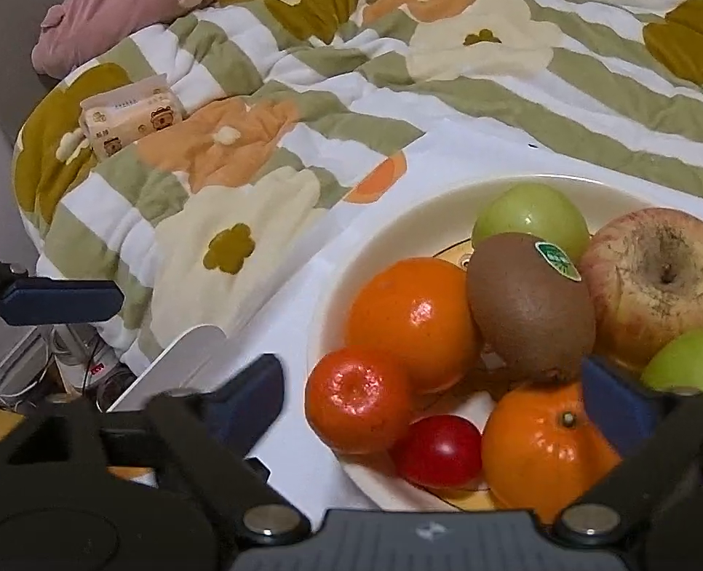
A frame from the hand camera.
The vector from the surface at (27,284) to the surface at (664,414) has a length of 0.203 metres.
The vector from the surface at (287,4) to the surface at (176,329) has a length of 0.656 metres.
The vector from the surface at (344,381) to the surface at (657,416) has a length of 0.117 metres.
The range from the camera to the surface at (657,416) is 0.087 metres.
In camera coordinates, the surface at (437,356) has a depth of 0.204 metres.
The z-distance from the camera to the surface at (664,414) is 0.086 metres.
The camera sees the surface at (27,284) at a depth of 0.179 metres.
